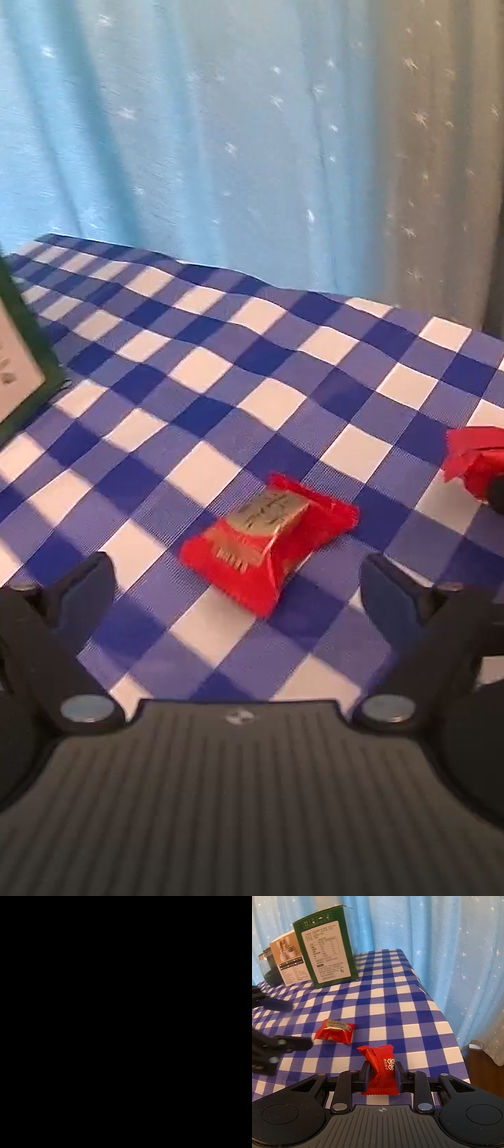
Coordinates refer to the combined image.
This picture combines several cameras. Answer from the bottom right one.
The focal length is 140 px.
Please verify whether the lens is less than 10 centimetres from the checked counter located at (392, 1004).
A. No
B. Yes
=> A. No
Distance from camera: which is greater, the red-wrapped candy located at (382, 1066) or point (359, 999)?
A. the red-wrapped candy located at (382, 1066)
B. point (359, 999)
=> B. point (359, 999)
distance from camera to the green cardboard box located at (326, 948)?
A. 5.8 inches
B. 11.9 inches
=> B. 11.9 inches
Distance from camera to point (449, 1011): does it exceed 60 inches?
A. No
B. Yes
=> A. No
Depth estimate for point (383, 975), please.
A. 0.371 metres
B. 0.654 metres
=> A. 0.371 metres
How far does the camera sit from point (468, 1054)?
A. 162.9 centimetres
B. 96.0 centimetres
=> B. 96.0 centimetres
